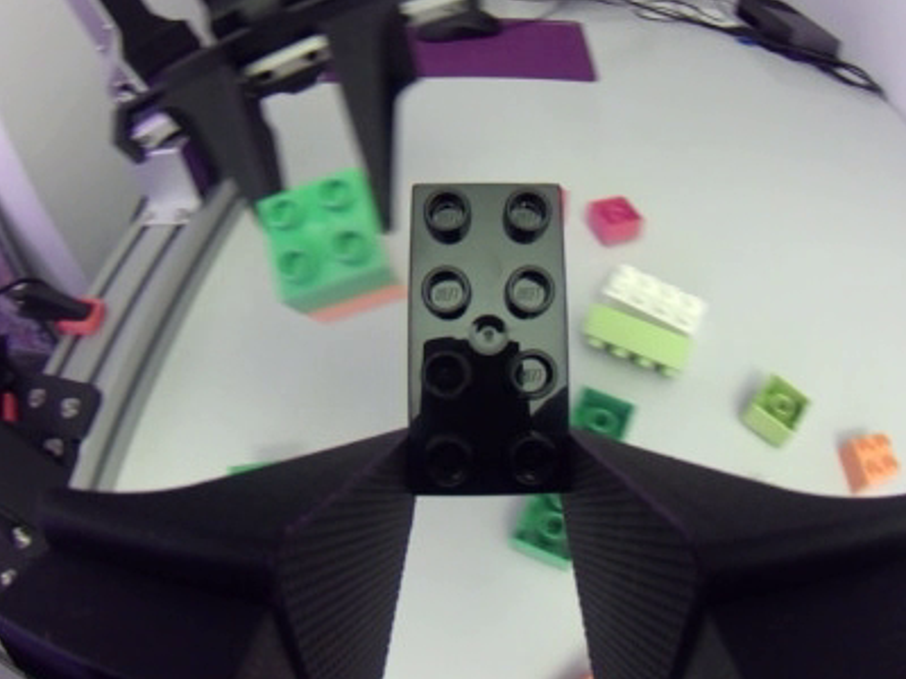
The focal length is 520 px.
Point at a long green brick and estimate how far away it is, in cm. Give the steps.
Pixel: (630, 338)
Opposite edges: (587, 321), (684, 359)
Size in pixels = √((684 − 587)² + (359 − 321)²) = 104 px
Real size ≈ 6.1 cm
Distance = focal length × real size ÷ size in pixels = 520 × 6.1 ÷ 104 = 30.5 cm
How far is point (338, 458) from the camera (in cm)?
7.7
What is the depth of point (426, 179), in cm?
44.2
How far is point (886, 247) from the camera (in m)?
0.393
